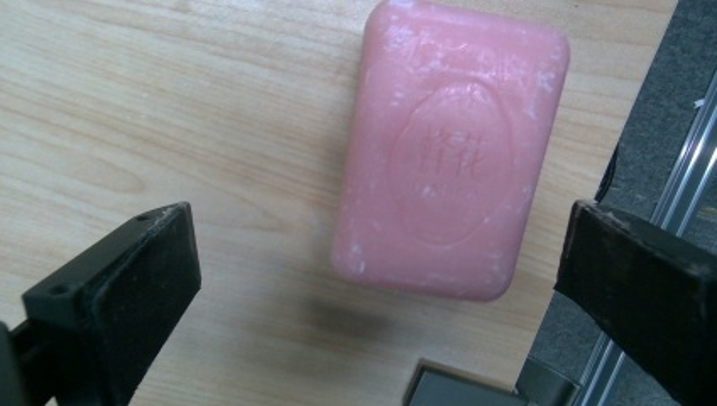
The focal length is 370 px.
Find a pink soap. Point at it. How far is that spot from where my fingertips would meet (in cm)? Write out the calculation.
Where the fingertips would meet: at (386, 224), depth: about 11.2 cm
Pink soap: at (464, 68), depth: about 9.0 cm
Ahead = object depth - fingertip depth = 9.0 - 11.2 = -2.2 cm
Right of the fingertips: about 1.7 cm
Down from the fingertips: about -4.0 cm
Distance = sqrt(ahead^2 + right^2 + down^2) = sqrt((-2.2)^2 + 1.7^2 + (-4.0)^2) = 4.9 cm
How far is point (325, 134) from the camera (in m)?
0.120
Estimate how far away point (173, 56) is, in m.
0.115
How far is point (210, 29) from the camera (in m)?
0.113
